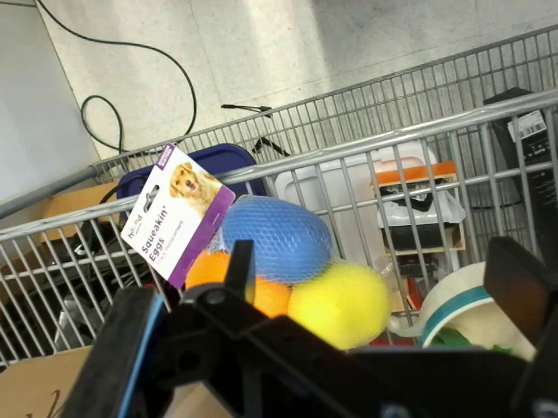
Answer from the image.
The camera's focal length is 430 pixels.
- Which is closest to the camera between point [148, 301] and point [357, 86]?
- Point [148, 301]
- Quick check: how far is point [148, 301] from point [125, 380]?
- About 2.8 cm
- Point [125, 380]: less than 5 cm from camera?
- No
